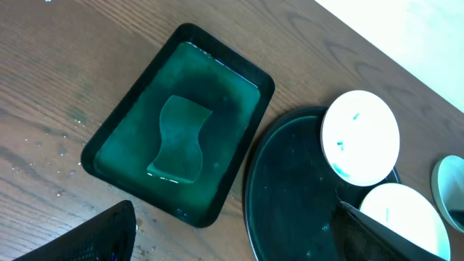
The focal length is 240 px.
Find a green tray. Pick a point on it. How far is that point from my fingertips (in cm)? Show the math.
Where the fingertips would meet: at (231, 214), depth: about 9.5 cm
Green tray: at (167, 148), depth: about 34.4 cm
Forward = object depth - fingertip depth = 34.4 - 9.5 = 24.9 cm
Right of the fingertips: about -9.6 cm
Down from the fingertips: about -0.8 cm
Straight-line distance = sqrt(forward^2 + right^2 + down^2) = sqrt(24.9^2 + (-9.6)^2 + (-0.8)^2) = 26.7 cm
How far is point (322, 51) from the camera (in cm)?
52.3
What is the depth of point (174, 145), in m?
0.35
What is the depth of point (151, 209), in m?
0.32
